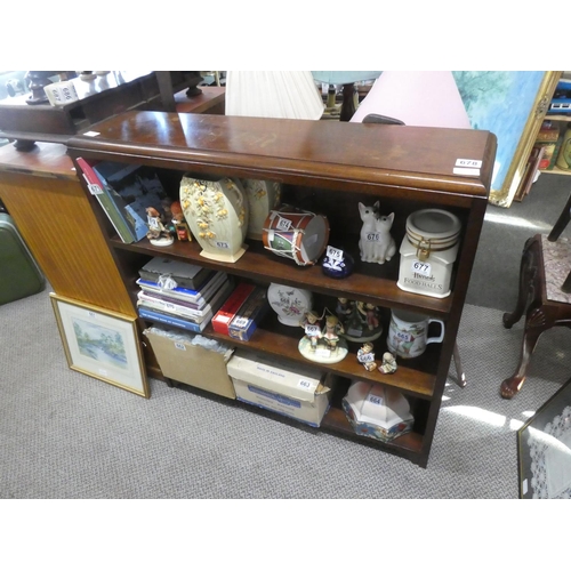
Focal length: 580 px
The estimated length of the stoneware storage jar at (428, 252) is 0.2 m.
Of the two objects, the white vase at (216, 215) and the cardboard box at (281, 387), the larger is the cardboard box.
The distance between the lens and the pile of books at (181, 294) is 1.9 m.
